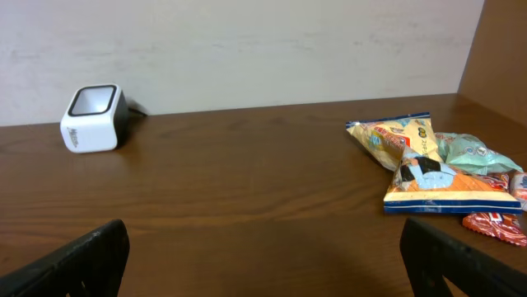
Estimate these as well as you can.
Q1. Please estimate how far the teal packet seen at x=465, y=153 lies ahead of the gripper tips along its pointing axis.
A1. Around 23.9 centimetres forward.

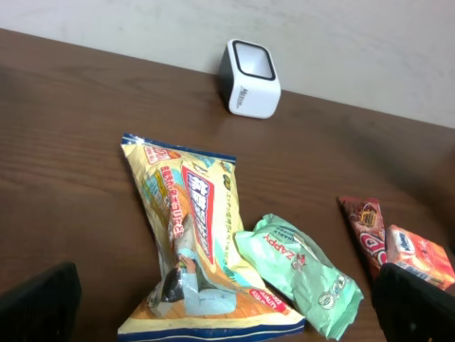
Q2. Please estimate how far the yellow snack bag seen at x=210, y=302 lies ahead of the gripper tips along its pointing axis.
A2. Around 6.7 centimetres forward.

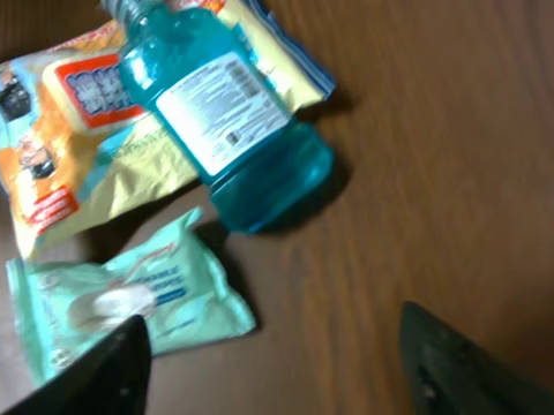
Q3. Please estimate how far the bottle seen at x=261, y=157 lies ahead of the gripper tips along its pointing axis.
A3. Around 13.5 centimetres forward.

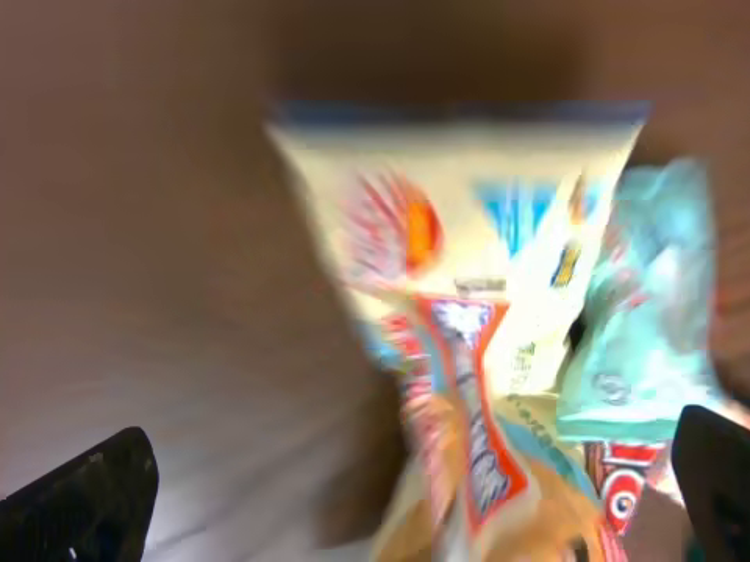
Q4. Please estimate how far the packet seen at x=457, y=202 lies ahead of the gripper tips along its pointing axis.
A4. Around 10.8 centimetres forward.

